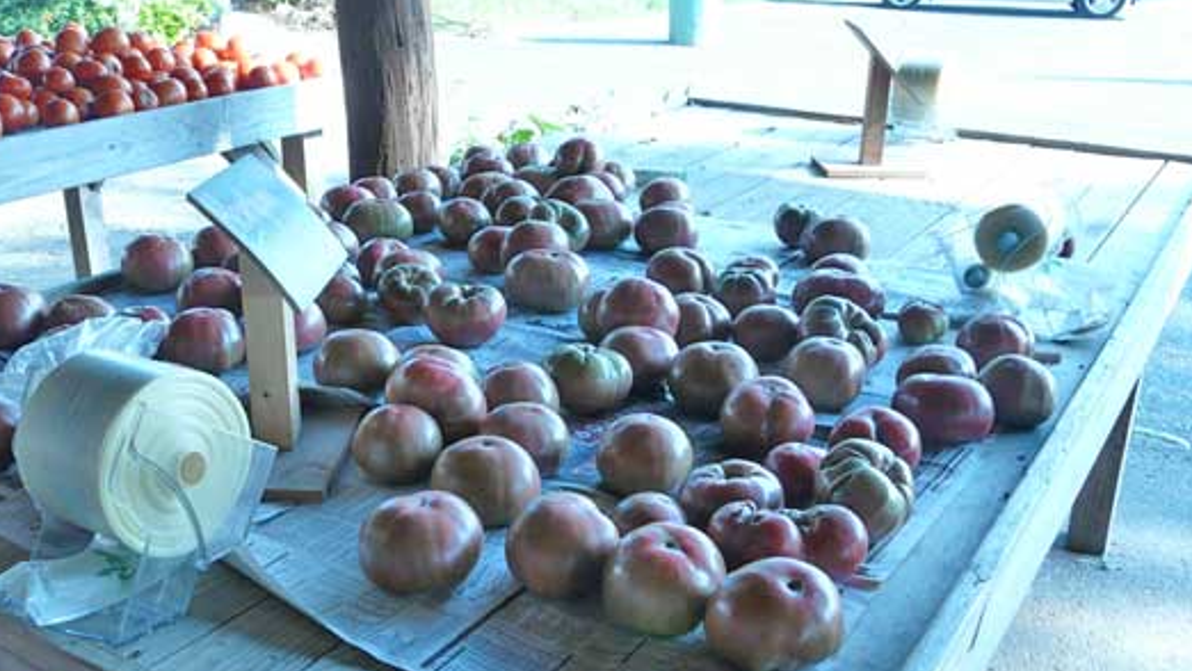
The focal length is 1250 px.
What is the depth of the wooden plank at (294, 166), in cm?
497.7
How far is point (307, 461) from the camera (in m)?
1.651
